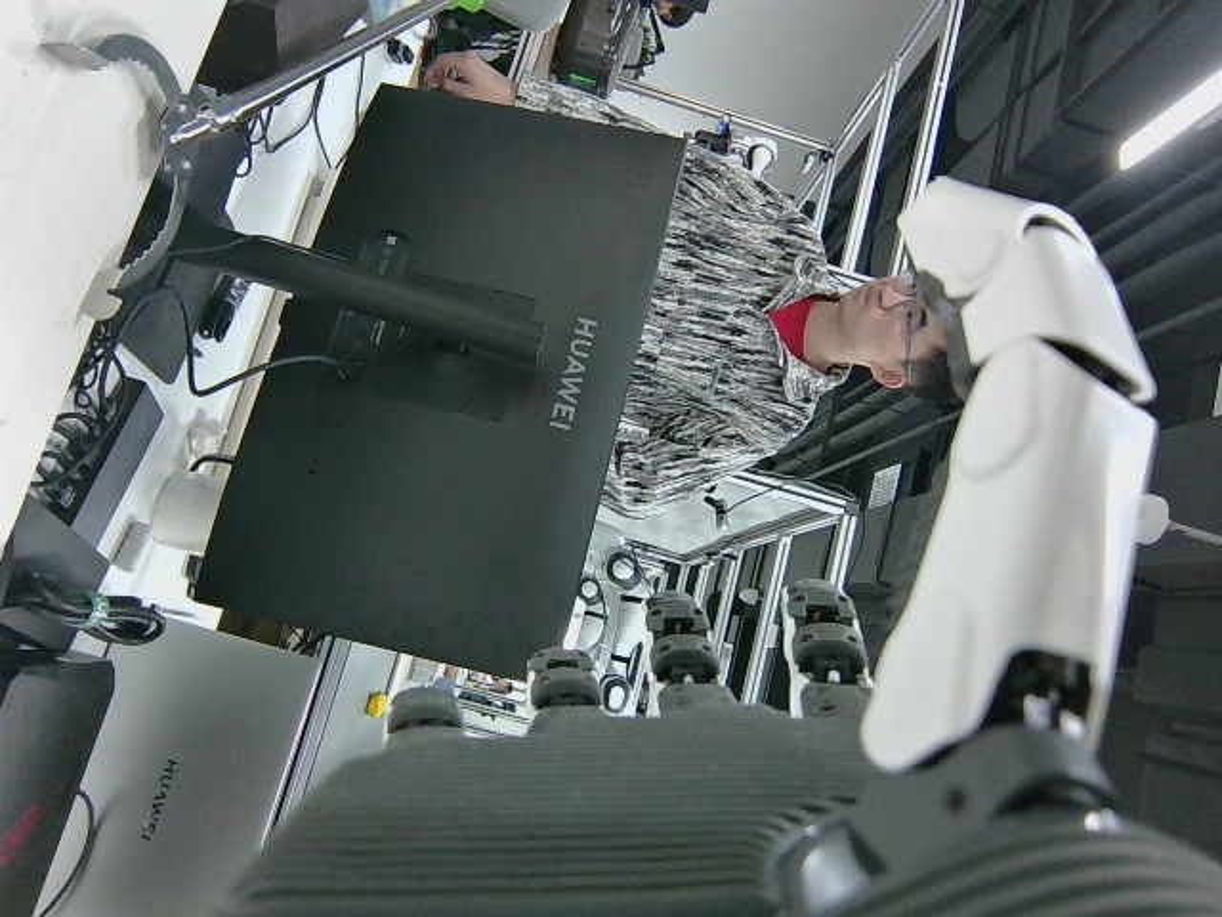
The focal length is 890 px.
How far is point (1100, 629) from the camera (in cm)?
10.1
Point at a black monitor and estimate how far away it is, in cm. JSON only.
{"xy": [409, 507], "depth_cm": 75.3}
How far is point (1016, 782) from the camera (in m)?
0.090
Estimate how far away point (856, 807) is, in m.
0.099
